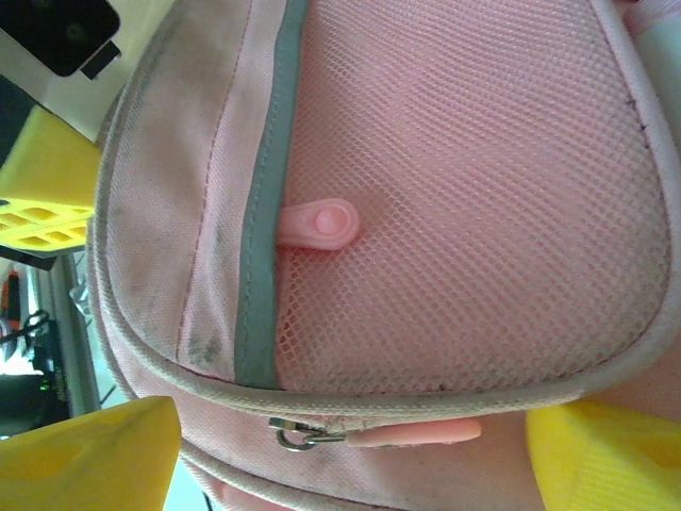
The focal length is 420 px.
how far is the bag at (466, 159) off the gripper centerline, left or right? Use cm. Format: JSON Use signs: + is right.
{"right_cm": 2.9}
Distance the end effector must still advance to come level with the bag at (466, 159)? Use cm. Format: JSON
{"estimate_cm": 3.6}
